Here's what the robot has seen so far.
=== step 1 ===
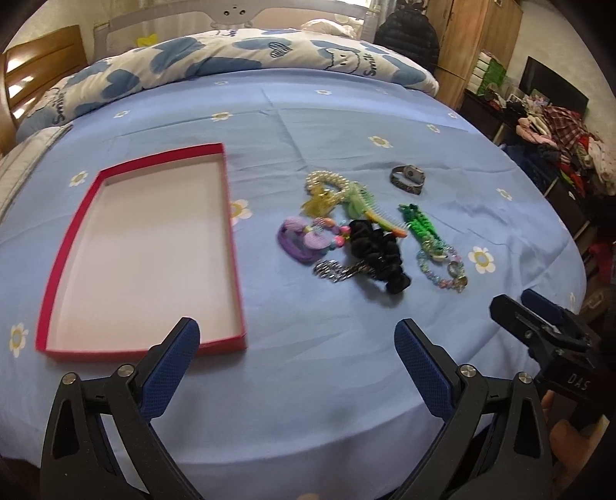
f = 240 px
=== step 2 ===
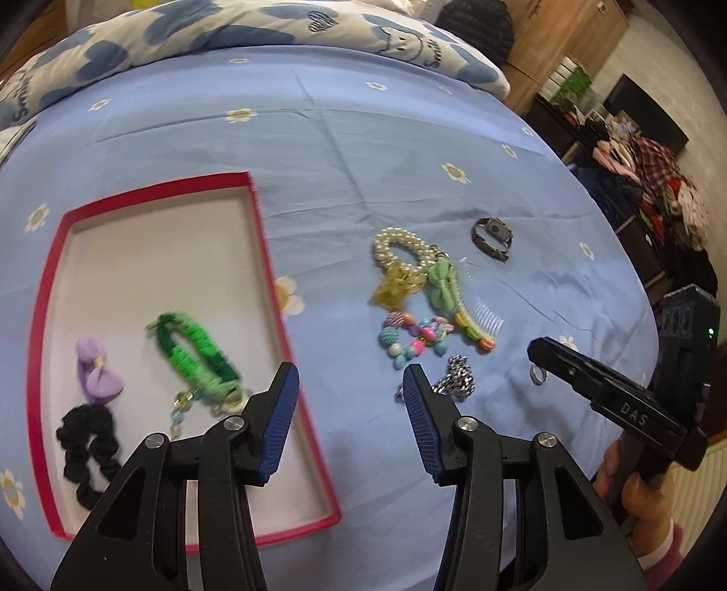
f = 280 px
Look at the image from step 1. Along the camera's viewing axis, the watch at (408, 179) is 354 mm out.
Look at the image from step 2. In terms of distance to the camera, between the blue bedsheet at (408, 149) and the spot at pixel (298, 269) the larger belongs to the blue bedsheet at (408, 149).
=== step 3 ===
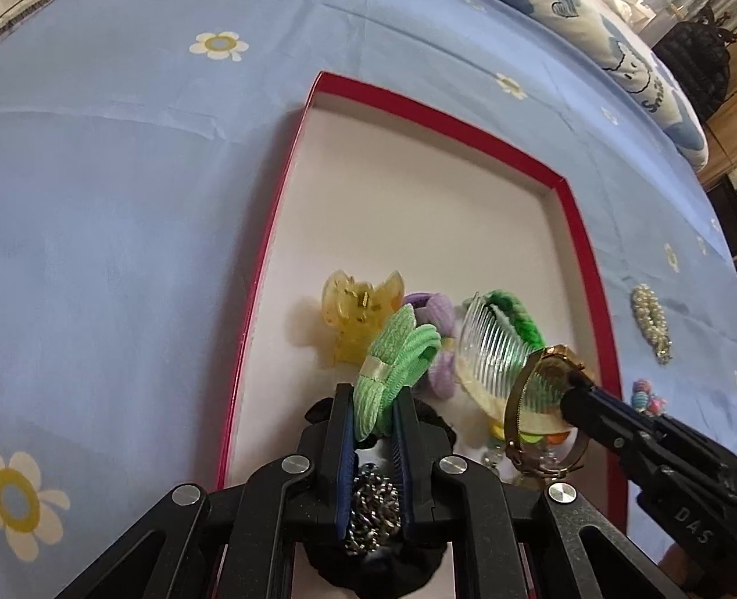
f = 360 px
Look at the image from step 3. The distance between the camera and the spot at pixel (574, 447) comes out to 151 mm.
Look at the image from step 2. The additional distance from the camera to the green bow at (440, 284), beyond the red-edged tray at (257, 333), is 46 mm.
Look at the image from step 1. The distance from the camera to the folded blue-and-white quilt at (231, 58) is 600 mm.
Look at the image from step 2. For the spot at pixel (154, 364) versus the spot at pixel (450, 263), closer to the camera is the spot at pixel (154, 364).
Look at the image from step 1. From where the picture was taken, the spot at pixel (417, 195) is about 320 mm away.
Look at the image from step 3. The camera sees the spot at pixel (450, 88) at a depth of 286 mm.
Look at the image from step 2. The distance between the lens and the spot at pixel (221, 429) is 71 mm.
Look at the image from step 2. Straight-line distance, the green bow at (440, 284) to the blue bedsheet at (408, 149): 247 mm.
